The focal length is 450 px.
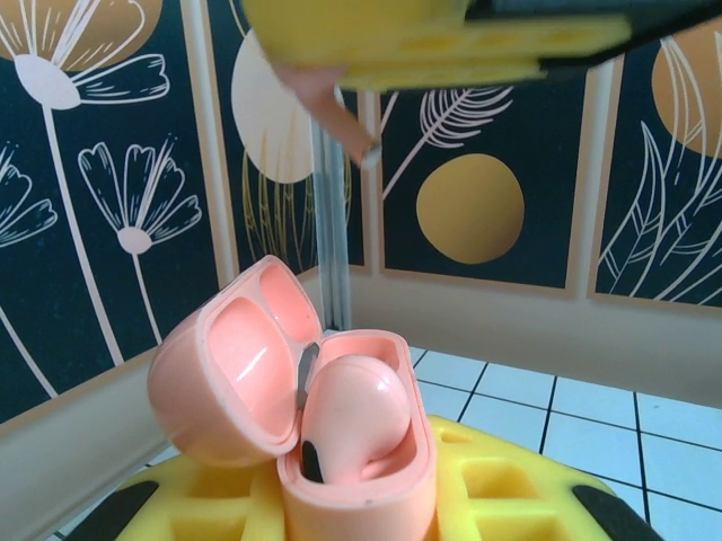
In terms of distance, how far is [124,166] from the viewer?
484 mm

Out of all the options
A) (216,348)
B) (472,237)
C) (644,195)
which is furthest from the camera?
(472,237)

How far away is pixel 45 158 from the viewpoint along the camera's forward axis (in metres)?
0.415

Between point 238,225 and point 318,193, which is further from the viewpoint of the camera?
point 318,193

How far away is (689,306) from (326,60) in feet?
2.355

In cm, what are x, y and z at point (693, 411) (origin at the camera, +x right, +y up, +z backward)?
(42.4, -17.6, -56.0)

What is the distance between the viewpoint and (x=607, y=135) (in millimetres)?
605

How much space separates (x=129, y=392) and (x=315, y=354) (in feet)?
1.708

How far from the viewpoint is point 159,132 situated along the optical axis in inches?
20.37

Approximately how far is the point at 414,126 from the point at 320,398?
718 millimetres

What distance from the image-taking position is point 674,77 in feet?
1.814

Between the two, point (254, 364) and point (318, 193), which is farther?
point (318, 193)

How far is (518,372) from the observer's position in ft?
2.187

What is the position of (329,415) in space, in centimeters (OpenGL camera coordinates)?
(-0.4, -1.9, -6.1)

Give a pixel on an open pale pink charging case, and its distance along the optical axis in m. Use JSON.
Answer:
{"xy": [389, 479], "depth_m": 0.054}

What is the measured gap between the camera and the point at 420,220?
2.525 ft

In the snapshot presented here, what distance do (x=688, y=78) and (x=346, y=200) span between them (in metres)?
0.524

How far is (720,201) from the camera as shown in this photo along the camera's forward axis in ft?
1.863
